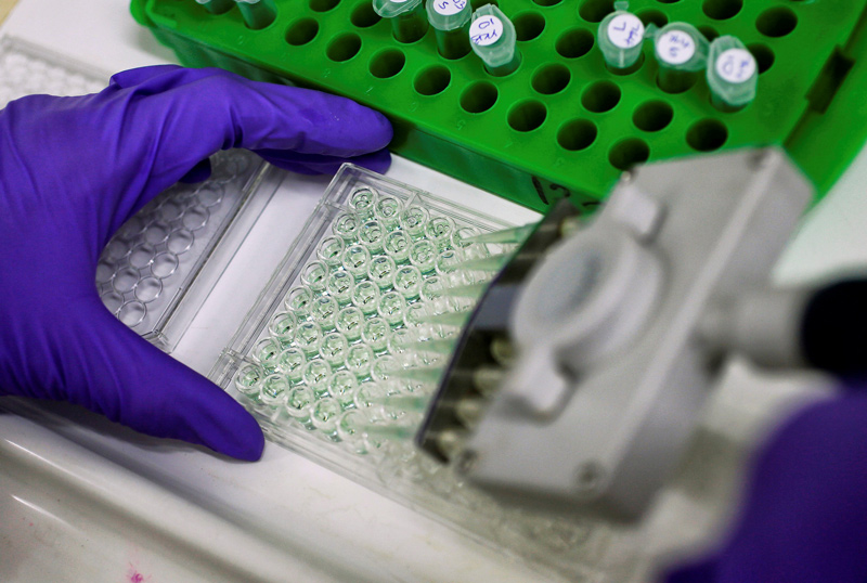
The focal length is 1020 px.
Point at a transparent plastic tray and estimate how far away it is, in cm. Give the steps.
Position in the image: (181, 247)
Edges: (120, 319), (257, 156)
Size in pixels = √((257 - 120)² + (319 - 156)²) = 213 px
Physical size ≈ 6.8 cm
Distance = focal length · physical size / size in pixels = 1020 · 6.8 / 213 = 32.6 cm
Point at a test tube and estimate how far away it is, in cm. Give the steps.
Position in the image: (732, 74)
Edges: (727, 36), (735, 111)
Size in pixels = √((735 - 727)² + (111 - 36)²) = 75 px
Physical size ≈ 2.0 cm
Distance = focal length · physical size / size in pixels = 1020 · 2.0 / 75 = 27.2 cm
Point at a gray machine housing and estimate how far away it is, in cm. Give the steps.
Position in the image: (631, 331)
Edges: (517, 500), (767, 149)
Size in pixels = √((767 - 517)² + (500 - 149)²) = 431 px
Physical size ≈ 8.3 cm
Distance = focal length · physical size / size in pixels = 1020 · 8.3 / 431 = 19.6 cm
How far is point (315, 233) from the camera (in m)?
0.31
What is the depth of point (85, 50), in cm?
36.3
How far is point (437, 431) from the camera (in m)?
0.23
